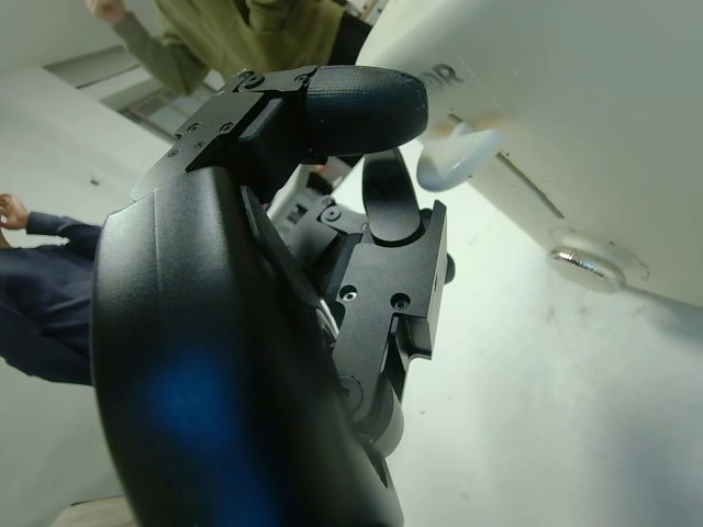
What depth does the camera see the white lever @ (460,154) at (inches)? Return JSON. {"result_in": 4.0}
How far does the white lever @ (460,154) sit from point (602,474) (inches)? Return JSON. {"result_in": 5.8}
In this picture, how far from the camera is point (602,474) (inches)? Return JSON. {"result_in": 5.2}
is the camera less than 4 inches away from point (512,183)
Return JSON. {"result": false}
